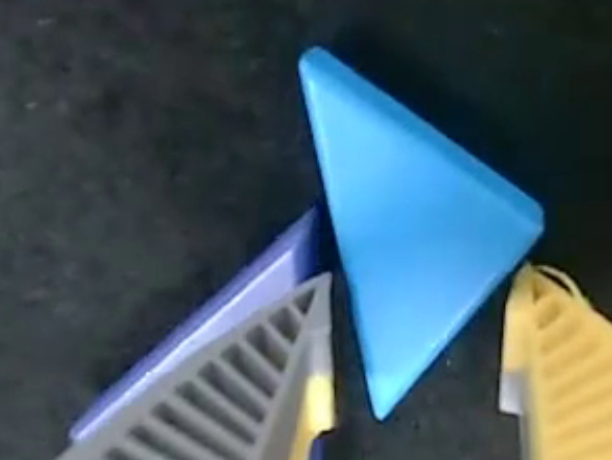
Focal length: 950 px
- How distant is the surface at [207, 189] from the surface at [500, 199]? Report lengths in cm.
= 3.7
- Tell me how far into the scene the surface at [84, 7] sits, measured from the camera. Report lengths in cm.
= 11.3
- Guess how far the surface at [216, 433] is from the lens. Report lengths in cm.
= 9.9
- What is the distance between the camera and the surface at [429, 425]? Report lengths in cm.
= 12.4
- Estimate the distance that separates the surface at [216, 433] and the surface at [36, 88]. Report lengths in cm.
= 4.9
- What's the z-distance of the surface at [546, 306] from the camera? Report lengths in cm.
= 10.9
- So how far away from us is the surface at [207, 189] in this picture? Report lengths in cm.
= 11.8
